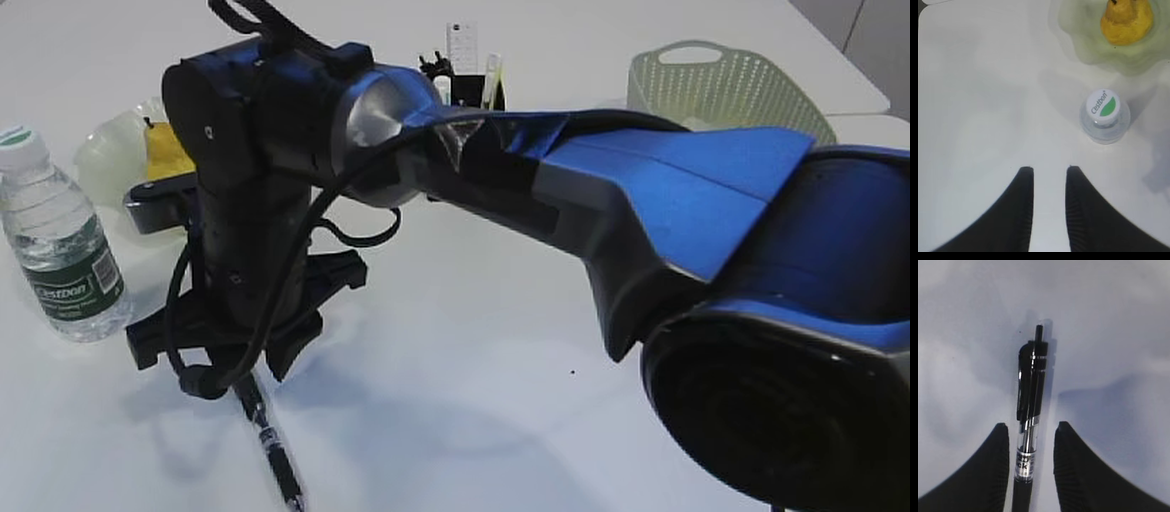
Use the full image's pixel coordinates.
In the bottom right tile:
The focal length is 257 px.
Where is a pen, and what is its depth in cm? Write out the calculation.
Location: (1031, 417)
Opposite edges: (1017, 417), (1039, 419)
Apparent size = √((1039 − 1017)² + (419 − 417)²) = 22 px
Real size ≈ 1.3 cm
Depth = focal length × real size ÷ apparent size = 257 × 1.3 ÷ 22 = 15.2 cm
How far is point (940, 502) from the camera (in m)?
0.06
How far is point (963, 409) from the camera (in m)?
0.16
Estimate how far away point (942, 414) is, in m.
0.17
